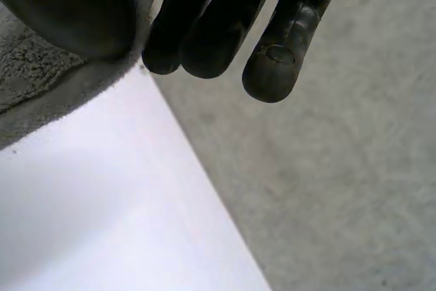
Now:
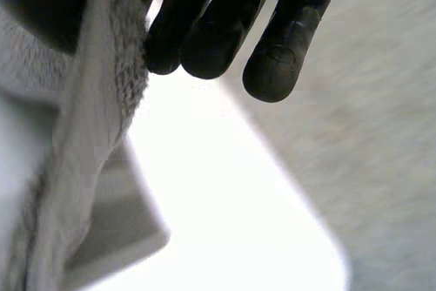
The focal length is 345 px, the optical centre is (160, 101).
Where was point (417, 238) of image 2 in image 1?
out of view
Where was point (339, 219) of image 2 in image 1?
[279, 272]
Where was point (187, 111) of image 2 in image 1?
[146, 162]
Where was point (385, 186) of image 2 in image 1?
[321, 246]
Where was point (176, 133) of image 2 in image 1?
[133, 184]
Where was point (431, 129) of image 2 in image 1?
[362, 198]
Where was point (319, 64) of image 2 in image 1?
[272, 127]
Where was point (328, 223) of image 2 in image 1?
[269, 275]
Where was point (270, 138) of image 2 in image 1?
[222, 190]
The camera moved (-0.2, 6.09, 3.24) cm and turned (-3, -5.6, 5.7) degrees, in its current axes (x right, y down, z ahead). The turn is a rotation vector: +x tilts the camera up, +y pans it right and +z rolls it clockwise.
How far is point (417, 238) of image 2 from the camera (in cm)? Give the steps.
In image 1: out of view, so can't triangulate
Depth by eye ≈ 61.0 cm
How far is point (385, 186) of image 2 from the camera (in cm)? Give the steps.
In image 1: (321, 246)
Lens distortion: small
With the camera's turn undone = (321, 246) rotated by (3, 5.6, -5.7) degrees = (374, 214)
Shift in y = 214 − 186 = 28 px
Pixels from centre = 214 − 101 = 113 px
Depth = (focal length × move down − pixels from centre × move ahead) / shift = (345 × 6.09 − 113 × 3.24) / 28 = (2101.05 − 366.12) / 28 = 1734.93 / 28 = 62.0 cm
